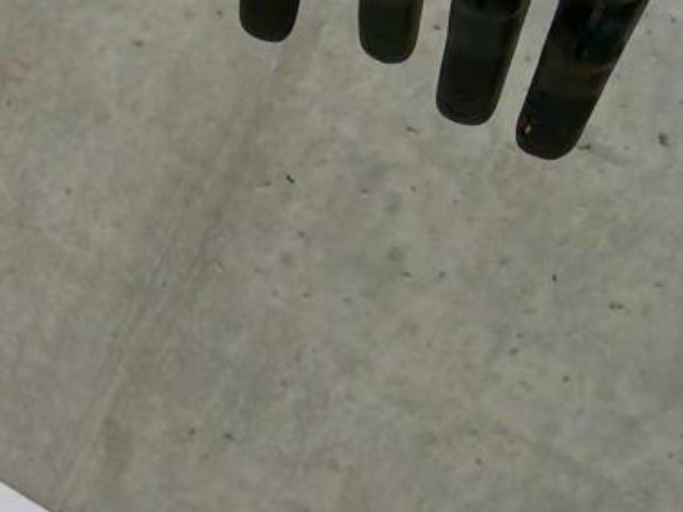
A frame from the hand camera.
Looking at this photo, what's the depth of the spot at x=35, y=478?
Around 0.721m
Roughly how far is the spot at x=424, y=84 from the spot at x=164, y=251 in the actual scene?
Around 0.302m
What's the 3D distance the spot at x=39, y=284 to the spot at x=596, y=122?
Around 0.573m
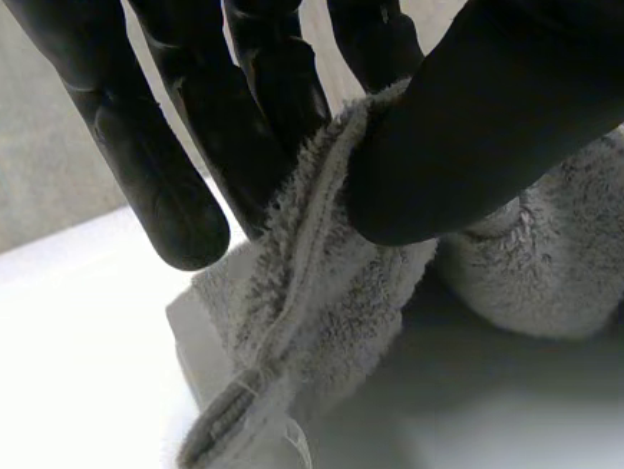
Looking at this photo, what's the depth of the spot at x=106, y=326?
Around 0.423m
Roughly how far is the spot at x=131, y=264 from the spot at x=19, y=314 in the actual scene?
Around 0.103m
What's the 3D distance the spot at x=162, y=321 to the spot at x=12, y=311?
Around 0.205m
